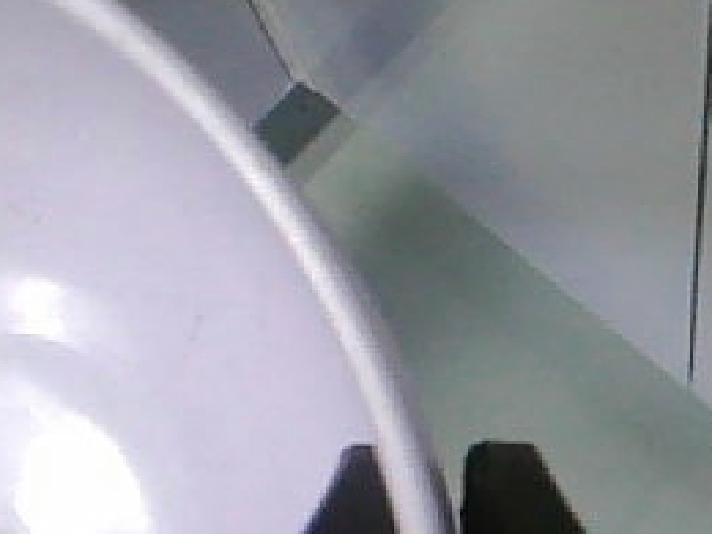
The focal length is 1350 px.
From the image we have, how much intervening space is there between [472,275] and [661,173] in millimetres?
531

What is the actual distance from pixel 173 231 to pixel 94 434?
0.031 metres

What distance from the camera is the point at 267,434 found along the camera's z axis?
14.6 centimetres

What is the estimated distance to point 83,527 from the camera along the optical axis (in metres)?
0.160

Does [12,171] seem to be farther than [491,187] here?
No

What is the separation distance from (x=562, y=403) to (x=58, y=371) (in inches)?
39.97

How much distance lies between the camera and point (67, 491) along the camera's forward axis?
161 mm

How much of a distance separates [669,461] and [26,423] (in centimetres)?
100.2

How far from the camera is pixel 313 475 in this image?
141mm

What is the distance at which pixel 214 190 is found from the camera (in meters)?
0.135

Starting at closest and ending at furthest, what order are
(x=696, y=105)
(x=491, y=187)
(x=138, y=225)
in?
(x=138, y=225) < (x=696, y=105) < (x=491, y=187)

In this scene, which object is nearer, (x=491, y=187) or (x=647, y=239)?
(x=647, y=239)

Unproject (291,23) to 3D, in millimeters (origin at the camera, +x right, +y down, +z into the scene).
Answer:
(-47, -180, 993)

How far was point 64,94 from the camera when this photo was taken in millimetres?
135

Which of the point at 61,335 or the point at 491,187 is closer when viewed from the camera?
the point at 61,335

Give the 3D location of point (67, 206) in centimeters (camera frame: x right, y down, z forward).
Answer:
(-3.1, -0.7, 14.8)

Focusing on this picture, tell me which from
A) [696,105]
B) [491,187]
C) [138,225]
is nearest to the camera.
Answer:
[138,225]

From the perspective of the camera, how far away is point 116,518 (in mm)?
160

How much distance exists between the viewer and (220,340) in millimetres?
146

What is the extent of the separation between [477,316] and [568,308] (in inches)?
3.19

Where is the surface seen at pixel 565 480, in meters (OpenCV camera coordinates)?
(0.175, 0.178, 1.124)

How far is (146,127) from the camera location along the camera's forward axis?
0.440 ft

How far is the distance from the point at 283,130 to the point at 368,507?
1.136 metres
